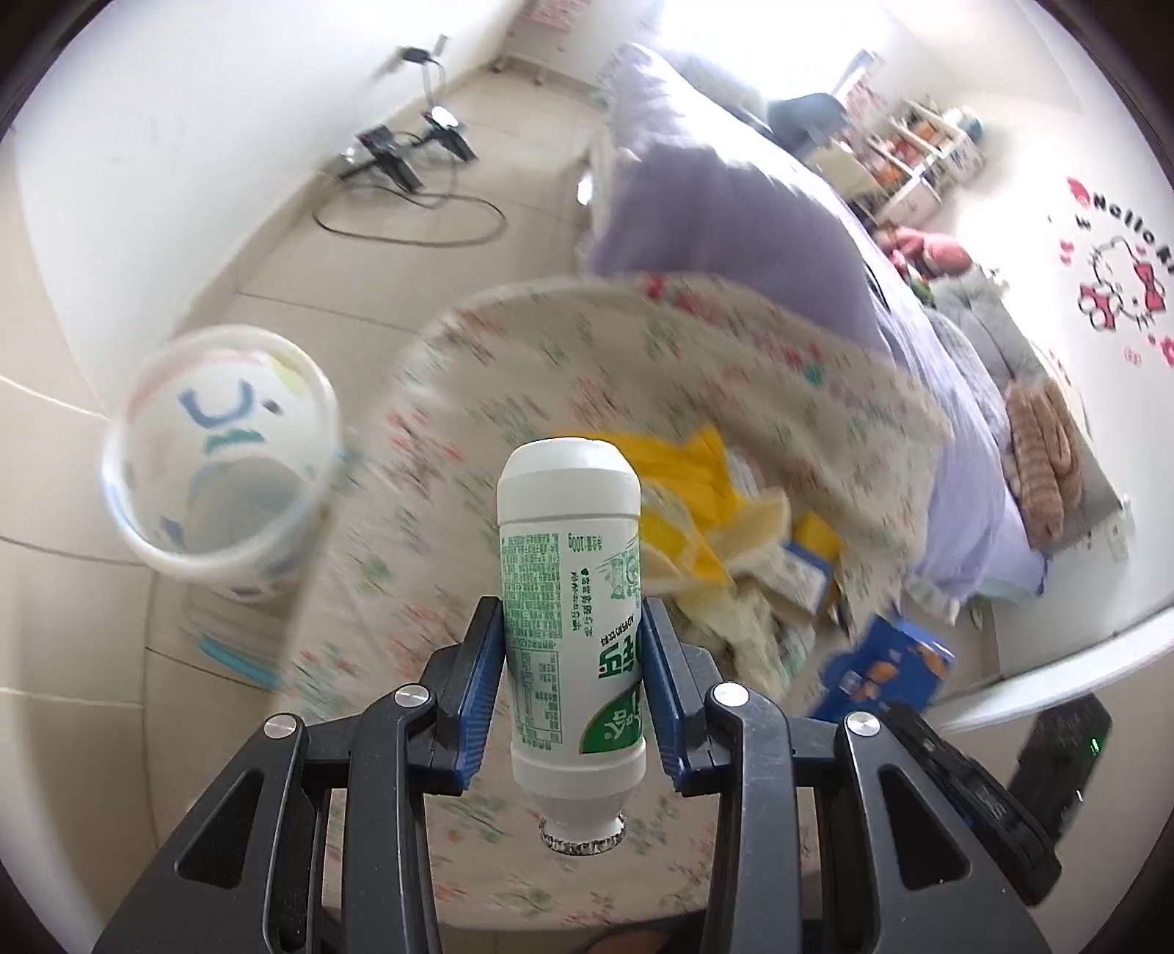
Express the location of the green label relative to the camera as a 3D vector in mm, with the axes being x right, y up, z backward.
(-1, -13, -97)
